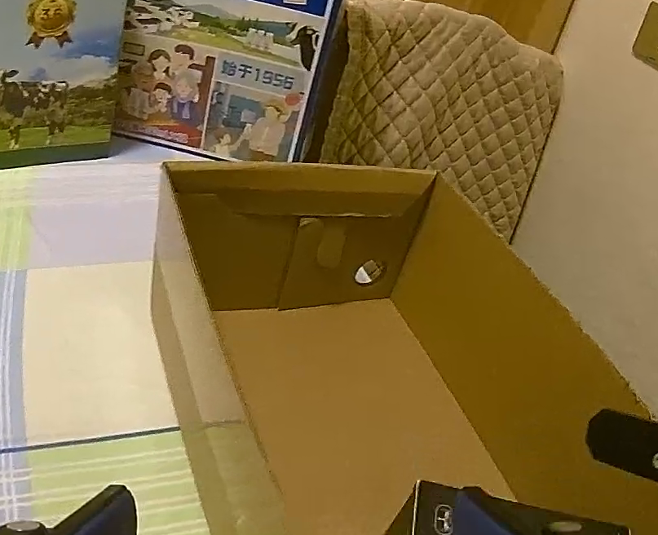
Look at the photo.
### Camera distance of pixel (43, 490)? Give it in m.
0.306 m

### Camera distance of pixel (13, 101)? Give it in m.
0.515 m

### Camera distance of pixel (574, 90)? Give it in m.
0.883 m

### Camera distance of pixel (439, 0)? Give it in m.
0.766 m

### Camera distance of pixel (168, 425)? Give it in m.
0.370 m

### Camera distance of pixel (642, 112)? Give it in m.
0.779 m

